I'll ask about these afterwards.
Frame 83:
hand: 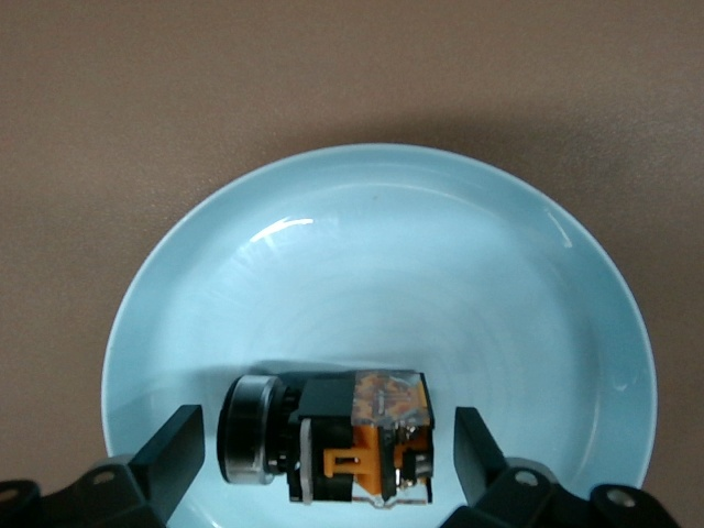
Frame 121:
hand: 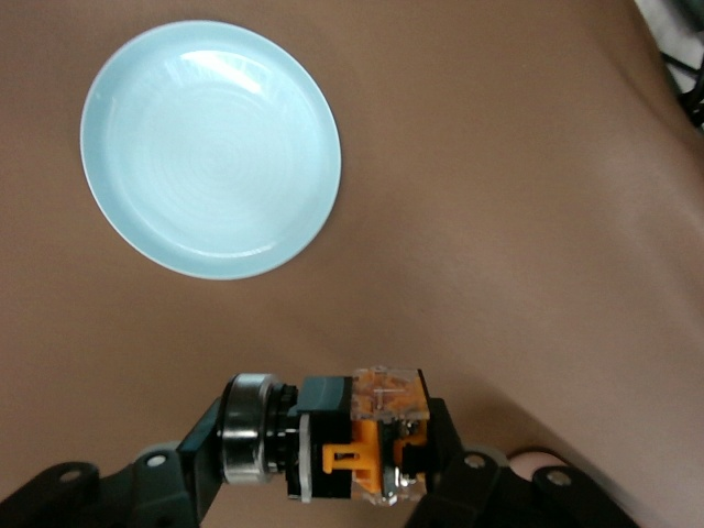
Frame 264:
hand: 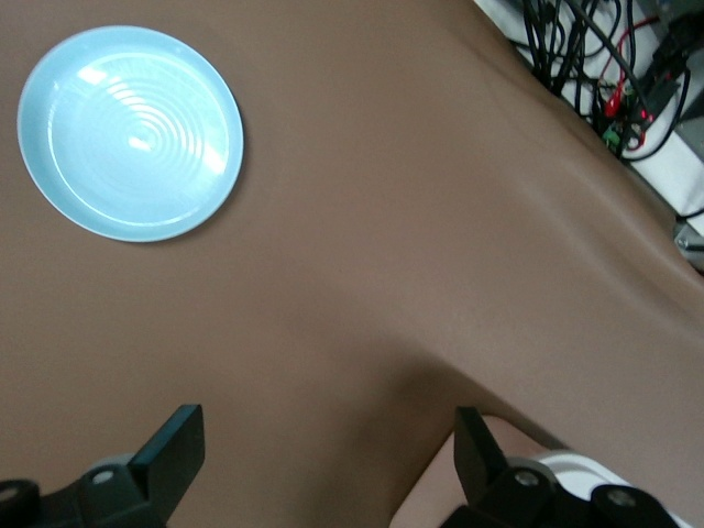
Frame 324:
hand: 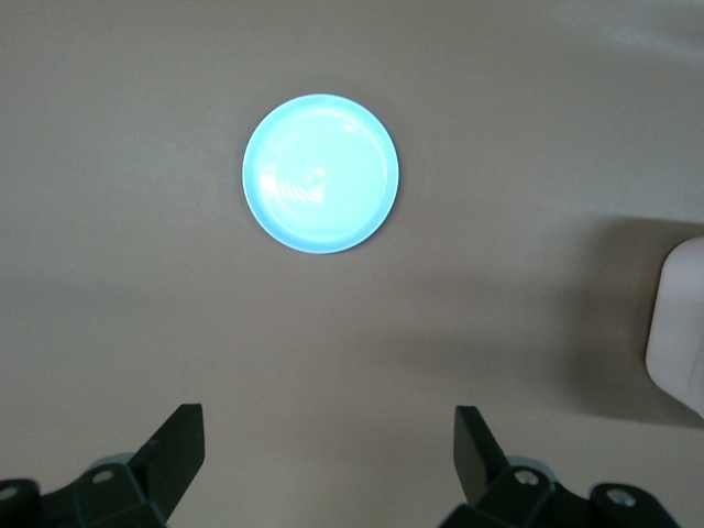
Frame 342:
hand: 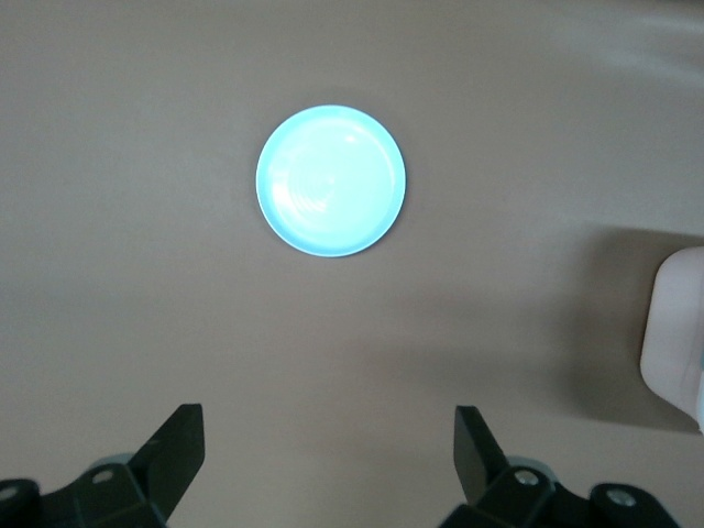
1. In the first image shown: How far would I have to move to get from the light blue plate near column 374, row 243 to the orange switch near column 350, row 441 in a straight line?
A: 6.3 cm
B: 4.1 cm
A
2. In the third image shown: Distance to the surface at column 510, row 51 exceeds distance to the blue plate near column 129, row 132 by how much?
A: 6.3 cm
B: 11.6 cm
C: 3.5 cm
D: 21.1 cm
A
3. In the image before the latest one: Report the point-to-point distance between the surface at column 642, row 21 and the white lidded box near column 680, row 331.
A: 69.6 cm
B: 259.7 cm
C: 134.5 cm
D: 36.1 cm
D
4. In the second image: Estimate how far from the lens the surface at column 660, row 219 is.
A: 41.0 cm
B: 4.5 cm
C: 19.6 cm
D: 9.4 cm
A
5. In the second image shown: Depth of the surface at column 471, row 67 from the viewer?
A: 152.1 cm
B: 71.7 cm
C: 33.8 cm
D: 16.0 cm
C
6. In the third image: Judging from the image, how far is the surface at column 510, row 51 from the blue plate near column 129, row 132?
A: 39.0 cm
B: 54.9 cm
A
